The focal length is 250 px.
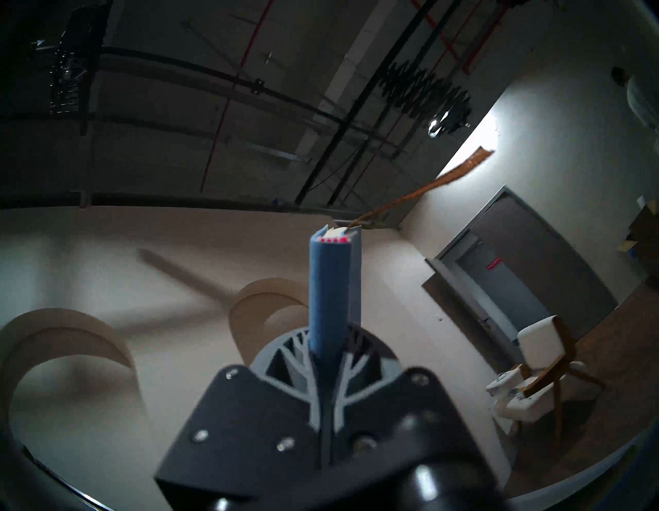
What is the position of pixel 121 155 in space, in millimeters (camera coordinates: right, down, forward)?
(-1798, -875, 1920)

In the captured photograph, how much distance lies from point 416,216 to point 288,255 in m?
2.793

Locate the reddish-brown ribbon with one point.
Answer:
(428, 187)

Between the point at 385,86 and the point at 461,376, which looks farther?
the point at 461,376

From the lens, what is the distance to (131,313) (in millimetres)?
1152

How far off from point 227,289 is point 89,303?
0.752m

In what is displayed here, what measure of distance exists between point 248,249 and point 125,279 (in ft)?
2.814

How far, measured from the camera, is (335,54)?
2.294 m

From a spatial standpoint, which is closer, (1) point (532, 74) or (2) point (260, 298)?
(2) point (260, 298)

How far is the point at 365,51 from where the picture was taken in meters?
2.379

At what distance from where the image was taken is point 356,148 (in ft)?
13.278

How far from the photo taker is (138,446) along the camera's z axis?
0.885m

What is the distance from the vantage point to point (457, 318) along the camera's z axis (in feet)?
10.349

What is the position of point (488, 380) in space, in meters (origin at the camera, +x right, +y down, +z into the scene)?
(1.837, 1.412, 2.553)

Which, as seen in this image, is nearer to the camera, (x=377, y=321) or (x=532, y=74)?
(x=377, y=321)

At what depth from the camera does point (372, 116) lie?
364.2 centimetres

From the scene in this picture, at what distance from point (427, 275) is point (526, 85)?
3058mm

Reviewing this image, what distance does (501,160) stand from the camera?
314.2cm
